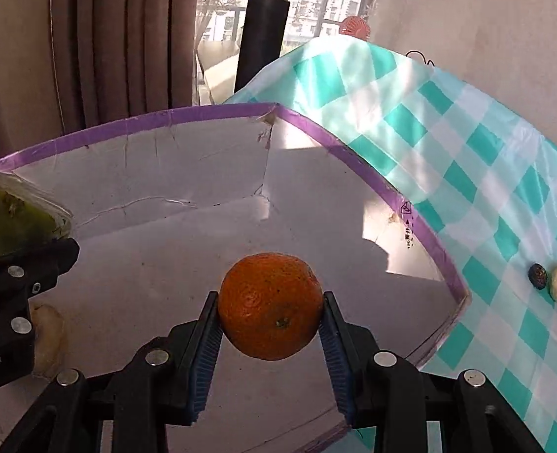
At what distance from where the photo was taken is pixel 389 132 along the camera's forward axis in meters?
0.377

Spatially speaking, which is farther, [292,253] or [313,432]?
[292,253]

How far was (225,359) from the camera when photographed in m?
0.220

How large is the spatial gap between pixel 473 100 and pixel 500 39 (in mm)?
557

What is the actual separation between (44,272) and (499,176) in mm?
553

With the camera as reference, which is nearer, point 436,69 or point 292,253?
point 292,253

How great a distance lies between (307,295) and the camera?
0.106 metres

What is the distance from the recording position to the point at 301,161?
0.284 metres

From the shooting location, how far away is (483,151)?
406 mm

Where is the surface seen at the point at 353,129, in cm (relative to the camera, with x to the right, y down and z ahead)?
(9.3, -12.0, 35.3)

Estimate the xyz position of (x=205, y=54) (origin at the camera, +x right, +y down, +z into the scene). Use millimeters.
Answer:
(-208, -500, 761)

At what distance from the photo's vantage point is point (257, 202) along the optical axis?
0.349 meters

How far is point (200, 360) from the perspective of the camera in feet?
0.264

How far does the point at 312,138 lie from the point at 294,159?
0.035 metres

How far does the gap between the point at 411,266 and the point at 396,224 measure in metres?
0.032

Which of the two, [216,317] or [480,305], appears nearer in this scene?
[216,317]

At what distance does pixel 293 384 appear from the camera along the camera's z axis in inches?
8.38

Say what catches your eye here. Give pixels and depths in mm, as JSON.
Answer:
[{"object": "teal checked tablecloth", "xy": [490, 175], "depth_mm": 395}, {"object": "wedge", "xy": [12, 220], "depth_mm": 90}]
